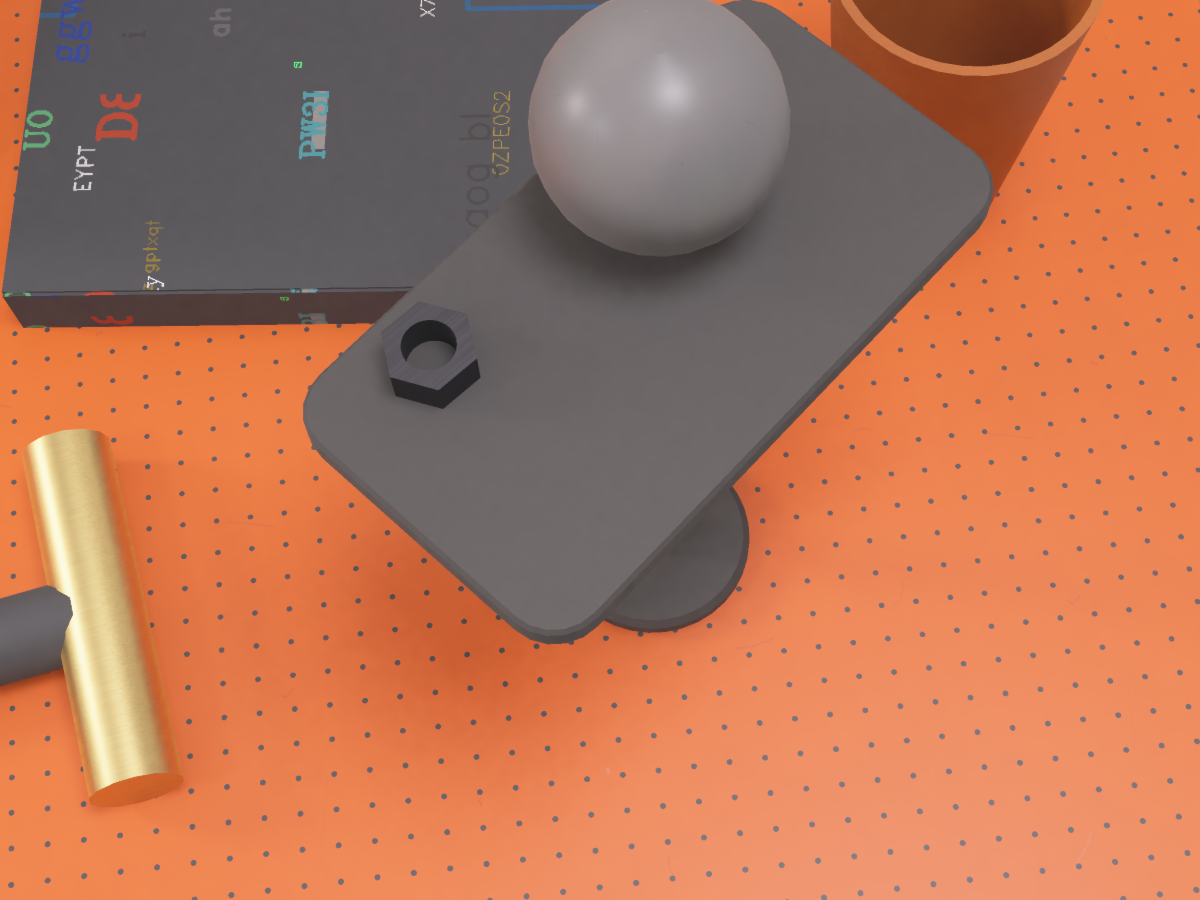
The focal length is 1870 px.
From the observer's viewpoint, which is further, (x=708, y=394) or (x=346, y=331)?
(x=346, y=331)

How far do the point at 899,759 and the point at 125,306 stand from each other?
0.277m

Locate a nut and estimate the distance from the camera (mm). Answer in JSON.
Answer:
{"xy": [419, 332], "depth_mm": 413}

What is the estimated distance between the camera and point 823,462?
0.581m

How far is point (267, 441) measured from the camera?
587 mm

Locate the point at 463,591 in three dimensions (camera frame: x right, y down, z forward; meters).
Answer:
(-0.041, 0.043, 0.567)

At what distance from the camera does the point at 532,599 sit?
0.394 metres

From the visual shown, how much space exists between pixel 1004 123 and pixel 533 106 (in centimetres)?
18.8

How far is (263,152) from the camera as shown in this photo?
1.976ft

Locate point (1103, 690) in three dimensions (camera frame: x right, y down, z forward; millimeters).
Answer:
(148, 71, 551)

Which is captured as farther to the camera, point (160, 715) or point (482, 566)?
point (160, 715)

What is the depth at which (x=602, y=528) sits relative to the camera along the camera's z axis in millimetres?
400

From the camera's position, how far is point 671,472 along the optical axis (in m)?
0.405

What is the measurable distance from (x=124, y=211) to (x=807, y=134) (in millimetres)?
254

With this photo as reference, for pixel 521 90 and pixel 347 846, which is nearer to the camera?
pixel 347 846

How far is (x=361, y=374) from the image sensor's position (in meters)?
0.415

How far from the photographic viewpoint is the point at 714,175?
0.384m

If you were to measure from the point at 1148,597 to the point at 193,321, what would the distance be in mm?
310
